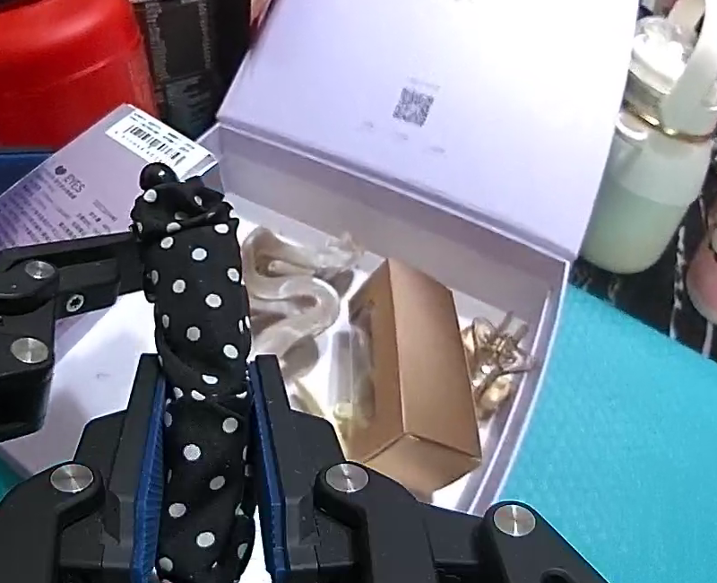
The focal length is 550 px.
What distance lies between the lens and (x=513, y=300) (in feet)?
1.01

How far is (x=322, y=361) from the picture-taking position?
0.29 m

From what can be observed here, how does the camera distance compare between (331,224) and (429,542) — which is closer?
(429,542)

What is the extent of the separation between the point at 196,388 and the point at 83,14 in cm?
21.8

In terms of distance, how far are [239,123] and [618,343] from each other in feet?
0.88

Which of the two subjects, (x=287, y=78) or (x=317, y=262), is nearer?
(x=317, y=262)

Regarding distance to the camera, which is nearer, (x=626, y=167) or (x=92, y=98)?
(x=92, y=98)

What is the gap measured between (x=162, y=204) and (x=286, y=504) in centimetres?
7.6

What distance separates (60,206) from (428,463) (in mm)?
164

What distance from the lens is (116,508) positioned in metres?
0.07

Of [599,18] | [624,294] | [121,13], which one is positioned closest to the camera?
[121,13]

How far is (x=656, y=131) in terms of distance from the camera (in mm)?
280

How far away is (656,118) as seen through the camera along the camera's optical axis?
0.28m

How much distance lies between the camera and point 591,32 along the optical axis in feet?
0.91

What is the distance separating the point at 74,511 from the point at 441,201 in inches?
9.81

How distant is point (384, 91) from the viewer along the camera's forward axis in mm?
297

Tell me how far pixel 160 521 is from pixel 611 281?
1.160 ft

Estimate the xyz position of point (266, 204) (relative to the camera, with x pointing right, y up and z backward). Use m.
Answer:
(-0.058, 0.055, -0.347)

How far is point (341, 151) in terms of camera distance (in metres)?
0.30

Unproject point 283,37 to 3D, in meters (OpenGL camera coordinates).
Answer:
(-0.041, 0.155, -0.311)

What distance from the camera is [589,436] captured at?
28.0cm

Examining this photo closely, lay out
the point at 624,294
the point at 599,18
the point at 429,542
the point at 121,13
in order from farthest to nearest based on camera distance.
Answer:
1. the point at 624,294
2. the point at 599,18
3. the point at 121,13
4. the point at 429,542

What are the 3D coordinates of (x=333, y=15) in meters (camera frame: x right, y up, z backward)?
(-0.008, 0.165, -0.306)
